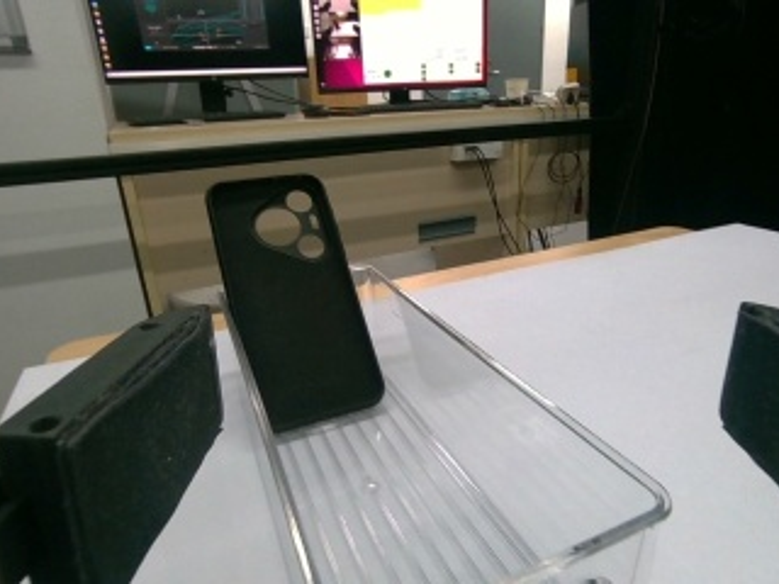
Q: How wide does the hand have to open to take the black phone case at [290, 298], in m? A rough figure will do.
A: approx. 0.08 m
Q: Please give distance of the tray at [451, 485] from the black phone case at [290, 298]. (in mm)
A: approx. 151 mm
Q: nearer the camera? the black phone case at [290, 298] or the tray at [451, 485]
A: the tray
